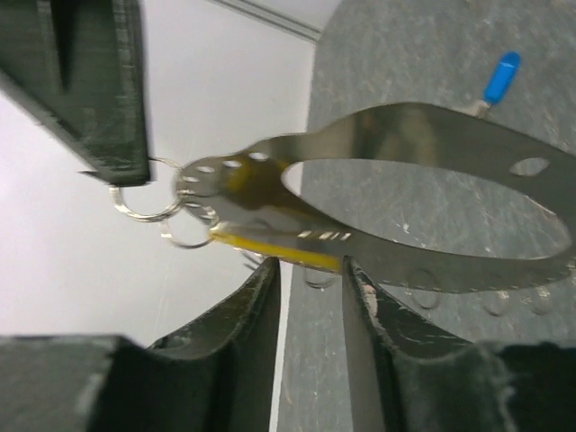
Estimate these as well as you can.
[request] For the log: distance between the spot at x=67, y=305 and the spot at x=535, y=208 in centimeters? Use a full sentence.
[reply] Measured in 3D, the distance from the spot at x=67, y=305 to the spot at x=535, y=208 is 69.4 centimeters.
[request] How far off is the spot at x=525, y=64 from whoever took this picture in centimeters? Use a full sentence.
[reply] The camera sees the spot at x=525, y=64 at a depth of 33.3 centimeters.
[request] What's the z-distance of the spot at x=535, y=208 from the camera in centimeters? Use a full sentence.
[reply] The spot at x=535, y=208 has a depth from the camera of 29.5 centimeters.
[request] Need depth of the spot at x=67, y=305 from the camera. Answer in centimeters. Use a full sentence.
[reply] The camera is separated from the spot at x=67, y=305 by 67.1 centimeters.
[request] Which of the two, the spot at x=143, y=244 or the spot at x=373, y=218, is further from the camera? Use a full sentence.
[reply] Depth comparison of the spot at x=143, y=244 and the spot at x=373, y=218: the farther is the spot at x=143, y=244.
